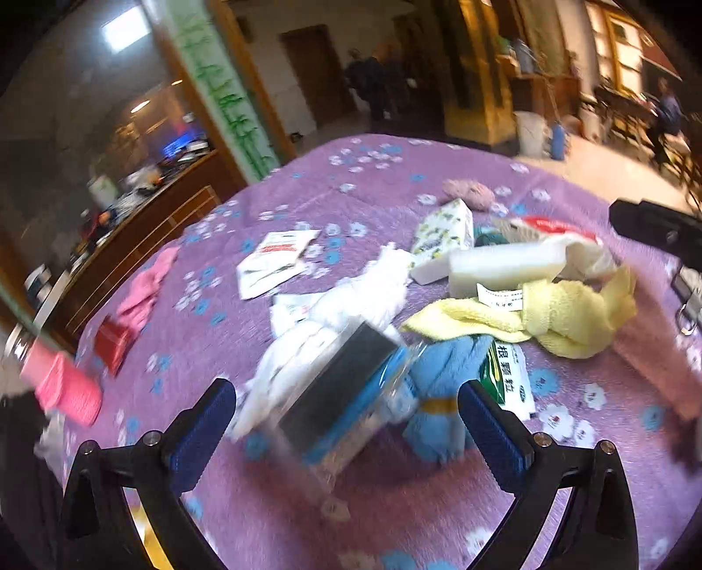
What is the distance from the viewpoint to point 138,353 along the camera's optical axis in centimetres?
29.2

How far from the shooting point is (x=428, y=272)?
207 mm

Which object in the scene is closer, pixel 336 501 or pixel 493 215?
pixel 336 501

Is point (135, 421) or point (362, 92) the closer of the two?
point (135, 421)

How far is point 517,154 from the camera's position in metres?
1.66

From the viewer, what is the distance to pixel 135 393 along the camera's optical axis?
0.24m

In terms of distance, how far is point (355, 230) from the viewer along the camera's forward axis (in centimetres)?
30.0

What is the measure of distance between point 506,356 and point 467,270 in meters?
0.06

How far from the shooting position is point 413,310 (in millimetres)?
208

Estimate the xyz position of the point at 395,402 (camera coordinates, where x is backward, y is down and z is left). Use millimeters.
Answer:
(-146, 57, -28)

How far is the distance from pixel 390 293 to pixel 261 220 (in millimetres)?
304

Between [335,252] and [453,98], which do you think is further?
[453,98]

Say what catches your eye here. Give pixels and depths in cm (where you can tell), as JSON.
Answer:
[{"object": "blue cloth", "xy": [442, 390], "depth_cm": 13.0}, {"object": "clear packet", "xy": [342, 404]}]

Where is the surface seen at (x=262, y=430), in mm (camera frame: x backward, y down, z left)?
(-177, 94, 62)

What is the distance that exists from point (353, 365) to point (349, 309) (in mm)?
40

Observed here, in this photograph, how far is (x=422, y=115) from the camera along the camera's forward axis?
2210 millimetres

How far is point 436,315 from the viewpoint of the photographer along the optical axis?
14.1cm

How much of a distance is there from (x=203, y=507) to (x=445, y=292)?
0.26m
